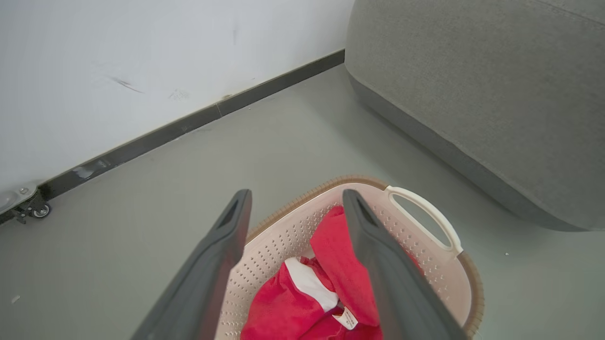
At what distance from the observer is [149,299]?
1.357 feet

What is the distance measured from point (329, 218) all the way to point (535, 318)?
1.334ft

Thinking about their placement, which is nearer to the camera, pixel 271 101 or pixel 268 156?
pixel 268 156

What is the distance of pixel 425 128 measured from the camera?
465mm

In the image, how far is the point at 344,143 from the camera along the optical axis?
1.988 feet

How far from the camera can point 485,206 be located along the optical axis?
483 millimetres

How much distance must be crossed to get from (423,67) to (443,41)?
0.050 meters

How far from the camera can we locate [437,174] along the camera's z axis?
0.535 m

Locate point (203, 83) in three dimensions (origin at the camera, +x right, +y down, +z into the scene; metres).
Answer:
(-0.259, -0.251, 0.590)

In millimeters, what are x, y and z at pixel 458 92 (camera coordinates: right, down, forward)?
(253, -143, 363)

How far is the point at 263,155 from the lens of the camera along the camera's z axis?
59.6 cm

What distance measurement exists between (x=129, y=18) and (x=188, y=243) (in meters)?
0.459

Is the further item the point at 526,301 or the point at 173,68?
the point at 173,68

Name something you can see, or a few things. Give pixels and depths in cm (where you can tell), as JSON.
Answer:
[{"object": "clothing", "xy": [293, 311], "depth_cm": 30.7}, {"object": "basket", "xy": [426, 213]}]

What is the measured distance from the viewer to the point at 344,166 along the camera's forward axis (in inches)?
22.18

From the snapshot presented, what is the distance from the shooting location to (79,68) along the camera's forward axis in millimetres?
428

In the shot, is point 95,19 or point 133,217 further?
point 133,217

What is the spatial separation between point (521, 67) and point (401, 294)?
386 millimetres
